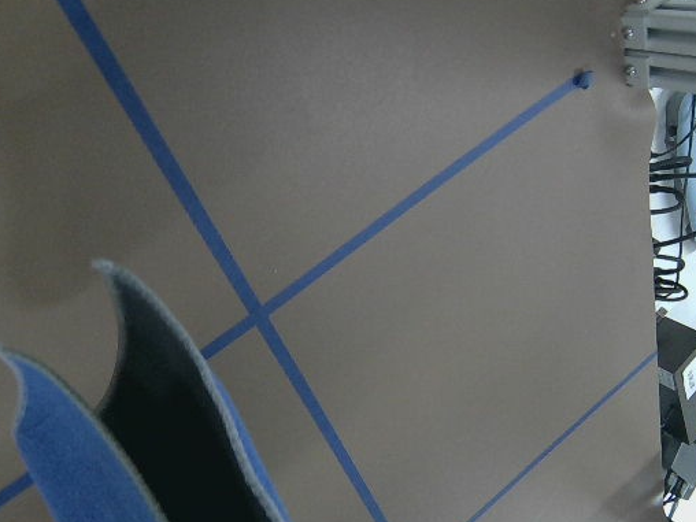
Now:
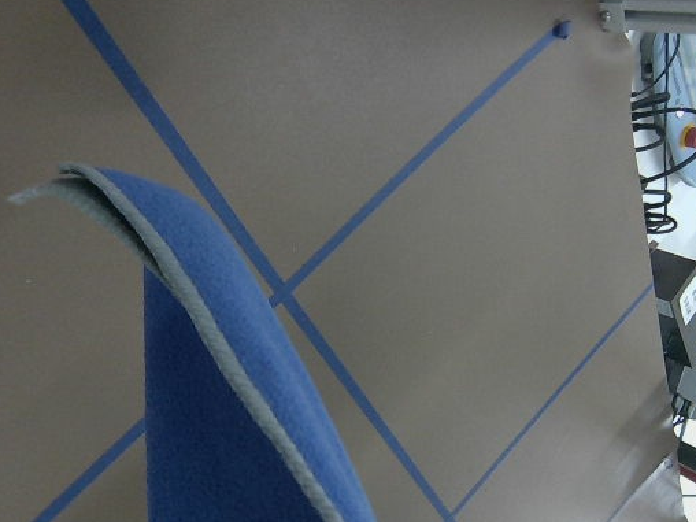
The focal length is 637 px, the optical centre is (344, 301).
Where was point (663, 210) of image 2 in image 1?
[675, 277]
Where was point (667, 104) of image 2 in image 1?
[689, 169]
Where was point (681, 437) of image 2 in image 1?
[671, 517]
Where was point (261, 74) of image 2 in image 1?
[257, 86]
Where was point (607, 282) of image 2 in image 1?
[607, 346]
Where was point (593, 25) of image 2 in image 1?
[617, 78]
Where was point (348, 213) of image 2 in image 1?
[337, 241]
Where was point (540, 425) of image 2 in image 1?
[522, 486]
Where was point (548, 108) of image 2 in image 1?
[562, 159]
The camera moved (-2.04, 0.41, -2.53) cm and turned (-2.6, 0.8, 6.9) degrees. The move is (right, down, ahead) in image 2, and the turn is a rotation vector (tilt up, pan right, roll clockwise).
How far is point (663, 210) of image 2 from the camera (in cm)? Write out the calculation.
In image 1: (675, 277)
Lens distortion: small
With the camera's turn undone = (675, 277) rotated by (2.6, -0.8, -6.9) degrees = (658, 209)
Disparity in x = 658 - 663 = -5 px, too small to triangulate
Estimated depth ≈ 85.1 cm
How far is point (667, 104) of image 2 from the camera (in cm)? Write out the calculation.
In image 1: (689, 169)
Lens distortion: small
With the camera's turn undone = (689, 169) rotated by (2.6, -0.8, -6.9) degrees = (662, 99)
Disparity in x = 662 - 667 = -5 px, too small to triangulate
Estimated depth ≈ 81.6 cm
